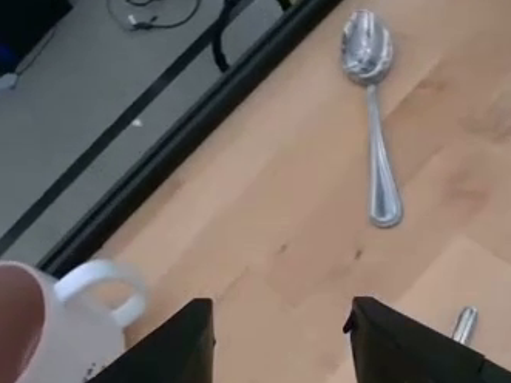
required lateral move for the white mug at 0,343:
left
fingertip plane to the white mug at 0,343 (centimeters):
19.4
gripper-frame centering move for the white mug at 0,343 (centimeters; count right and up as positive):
(-16.9, -12.5)
